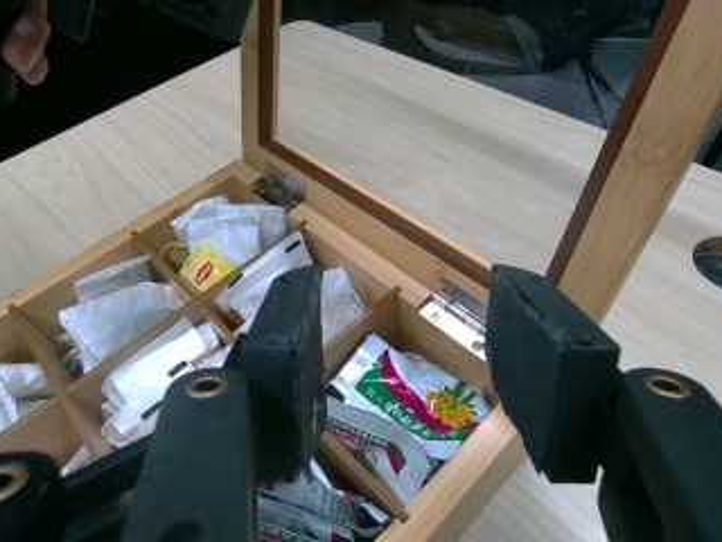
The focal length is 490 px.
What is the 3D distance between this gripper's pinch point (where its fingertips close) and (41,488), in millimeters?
75

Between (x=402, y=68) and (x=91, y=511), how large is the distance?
0.699ft

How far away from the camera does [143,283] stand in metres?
0.263

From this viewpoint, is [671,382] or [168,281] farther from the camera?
[168,281]

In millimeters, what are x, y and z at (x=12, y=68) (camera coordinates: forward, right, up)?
(242, -174, 101)

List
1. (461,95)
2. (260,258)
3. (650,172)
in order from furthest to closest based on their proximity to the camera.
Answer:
(260,258) → (461,95) → (650,172)

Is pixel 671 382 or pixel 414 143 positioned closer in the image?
pixel 671 382

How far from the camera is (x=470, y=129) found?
206 millimetres

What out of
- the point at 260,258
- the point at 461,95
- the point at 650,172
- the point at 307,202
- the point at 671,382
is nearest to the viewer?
the point at 671,382

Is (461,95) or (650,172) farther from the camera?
(461,95)

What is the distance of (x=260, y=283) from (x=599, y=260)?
0.158m

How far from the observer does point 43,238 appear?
39.6 cm

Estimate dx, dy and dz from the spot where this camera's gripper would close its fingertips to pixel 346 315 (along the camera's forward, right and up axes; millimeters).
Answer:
(138, -17, -14)

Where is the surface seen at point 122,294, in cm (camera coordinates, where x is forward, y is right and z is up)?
(25.0, -12.2, -1.2)

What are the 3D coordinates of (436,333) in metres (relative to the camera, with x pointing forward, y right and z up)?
(0.219, 0.034, -0.028)

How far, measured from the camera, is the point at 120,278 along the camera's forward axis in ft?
0.868

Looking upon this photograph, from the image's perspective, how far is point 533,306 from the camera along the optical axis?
0.084 meters

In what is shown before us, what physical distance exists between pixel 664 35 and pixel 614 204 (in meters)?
0.049

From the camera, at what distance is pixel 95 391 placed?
0.218m

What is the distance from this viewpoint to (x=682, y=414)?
0.062 m

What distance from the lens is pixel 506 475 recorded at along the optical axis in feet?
0.736

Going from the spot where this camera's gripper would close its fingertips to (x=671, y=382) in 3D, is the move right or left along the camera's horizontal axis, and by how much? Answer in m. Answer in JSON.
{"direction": "right", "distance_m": 0.035}

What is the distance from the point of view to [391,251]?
9.47 inches

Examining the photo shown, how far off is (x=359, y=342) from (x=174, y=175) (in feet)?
0.957

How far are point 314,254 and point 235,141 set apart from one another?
24.0cm

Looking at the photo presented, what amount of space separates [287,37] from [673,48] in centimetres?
19.3

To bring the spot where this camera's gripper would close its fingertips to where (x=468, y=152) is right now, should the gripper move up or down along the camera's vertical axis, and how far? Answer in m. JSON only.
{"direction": "up", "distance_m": 0.058}
